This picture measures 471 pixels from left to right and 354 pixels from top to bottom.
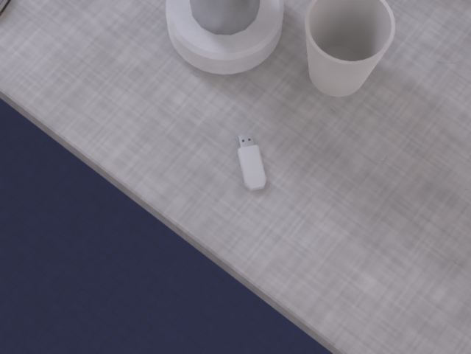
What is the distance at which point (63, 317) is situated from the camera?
159.4cm

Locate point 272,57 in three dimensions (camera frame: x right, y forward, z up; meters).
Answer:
(0.033, 0.777, 0.105)

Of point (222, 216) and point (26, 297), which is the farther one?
point (26, 297)

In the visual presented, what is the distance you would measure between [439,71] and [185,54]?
0.222 m

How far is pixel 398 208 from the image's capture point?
2.402ft

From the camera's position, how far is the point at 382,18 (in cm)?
71.1

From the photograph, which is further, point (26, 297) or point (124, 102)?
point (26, 297)

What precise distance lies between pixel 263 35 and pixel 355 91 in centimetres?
9.5

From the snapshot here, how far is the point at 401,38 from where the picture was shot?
0.784 metres

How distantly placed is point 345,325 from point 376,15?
9.84 inches

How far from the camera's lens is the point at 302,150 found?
0.748 meters

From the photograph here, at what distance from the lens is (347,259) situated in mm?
717

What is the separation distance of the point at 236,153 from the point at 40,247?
97.2cm

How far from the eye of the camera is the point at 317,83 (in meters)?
0.755

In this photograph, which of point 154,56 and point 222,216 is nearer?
point 222,216

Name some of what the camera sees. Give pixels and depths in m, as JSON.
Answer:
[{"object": "cup", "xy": [346, 41], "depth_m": 0.769}]

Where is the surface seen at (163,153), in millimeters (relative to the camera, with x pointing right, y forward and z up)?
(-60, 746, 20)

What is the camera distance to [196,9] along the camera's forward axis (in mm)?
728
